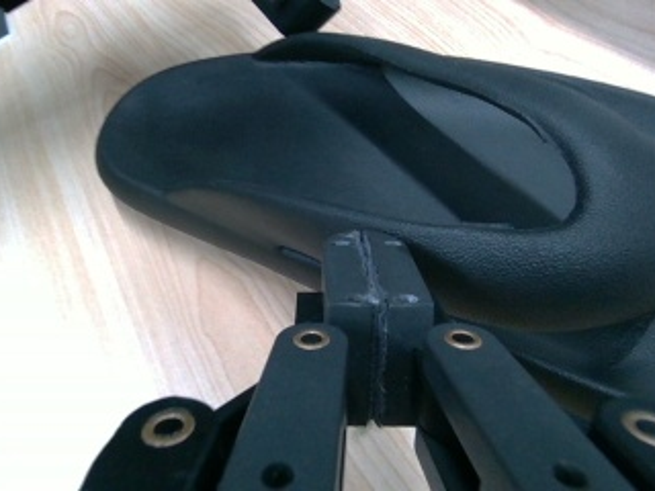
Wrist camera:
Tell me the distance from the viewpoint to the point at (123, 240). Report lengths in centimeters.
20.5 centimeters
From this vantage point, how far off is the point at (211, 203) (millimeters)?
155 millimeters
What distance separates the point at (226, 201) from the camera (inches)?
5.7 inches
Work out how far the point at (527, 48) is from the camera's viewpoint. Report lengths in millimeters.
203 millimeters
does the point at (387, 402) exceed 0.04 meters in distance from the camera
yep
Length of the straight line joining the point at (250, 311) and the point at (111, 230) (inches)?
3.5 inches
